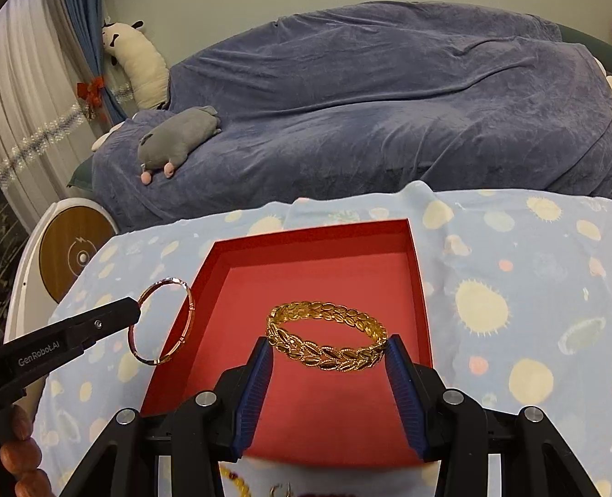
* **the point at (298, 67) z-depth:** 106 centimeters
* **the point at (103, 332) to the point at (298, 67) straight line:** 125 centimeters
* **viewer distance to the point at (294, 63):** 106 centimeters
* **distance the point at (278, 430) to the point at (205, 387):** 9 centimeters
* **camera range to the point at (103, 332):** 13 centimeters
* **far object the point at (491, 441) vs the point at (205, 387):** the point at (205, 387)
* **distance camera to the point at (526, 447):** 4 centimeters
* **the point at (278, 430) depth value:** 20 centimeters
